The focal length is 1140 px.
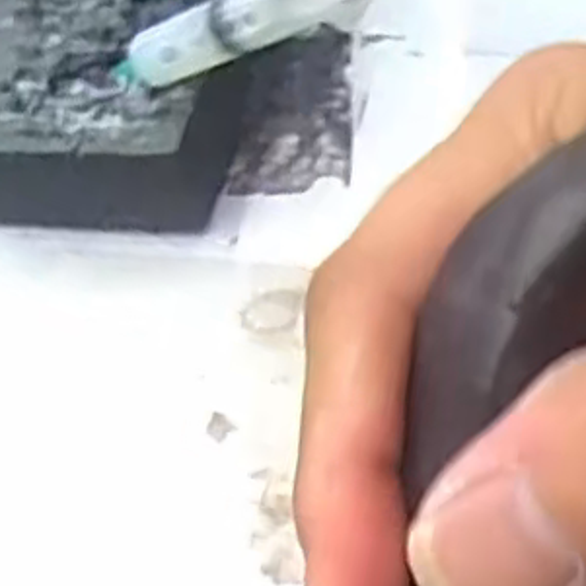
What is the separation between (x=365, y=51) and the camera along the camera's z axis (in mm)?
392

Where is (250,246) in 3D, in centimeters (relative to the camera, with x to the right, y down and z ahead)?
(-1.2, -1.4, 34.3)

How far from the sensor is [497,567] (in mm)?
124

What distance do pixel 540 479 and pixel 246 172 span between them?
0.820 ft

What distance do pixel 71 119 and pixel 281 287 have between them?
8.1 centimetres

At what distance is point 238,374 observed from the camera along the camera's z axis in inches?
12.43

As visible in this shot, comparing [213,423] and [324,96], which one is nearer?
[213,423]

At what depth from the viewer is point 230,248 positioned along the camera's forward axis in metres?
0.344

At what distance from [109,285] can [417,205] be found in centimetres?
19.9

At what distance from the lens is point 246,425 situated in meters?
0.306

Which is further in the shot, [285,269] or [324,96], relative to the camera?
[324,96]

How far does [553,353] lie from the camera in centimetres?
13.3

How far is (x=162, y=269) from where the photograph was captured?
34.2 cm

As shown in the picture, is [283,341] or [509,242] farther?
[283,341]

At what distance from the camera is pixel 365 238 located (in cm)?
15.8

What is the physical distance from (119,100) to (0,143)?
0.037 metres

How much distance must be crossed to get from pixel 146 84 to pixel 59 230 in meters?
0.052

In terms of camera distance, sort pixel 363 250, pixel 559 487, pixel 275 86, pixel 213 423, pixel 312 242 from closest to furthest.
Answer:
1. pixel 559 487
2. pixel 363 250
3. pixel 213 423
4. pixel 312 242
5. pixel 275 86

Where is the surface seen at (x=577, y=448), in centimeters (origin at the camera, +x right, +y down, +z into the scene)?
(3.1, 1.7, 12.4)

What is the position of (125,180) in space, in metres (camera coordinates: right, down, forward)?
(-0.048, -0.032, 0.335)

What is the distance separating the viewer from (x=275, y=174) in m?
0.363

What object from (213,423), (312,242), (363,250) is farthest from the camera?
(312,242)
